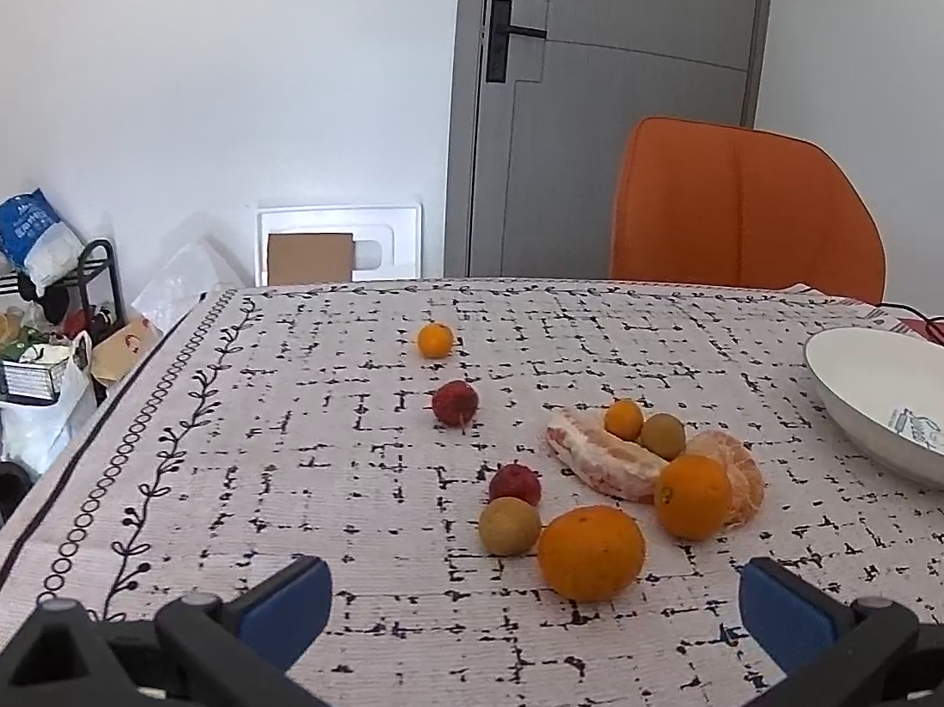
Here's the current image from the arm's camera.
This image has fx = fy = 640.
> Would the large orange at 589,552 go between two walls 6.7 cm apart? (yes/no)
Yes
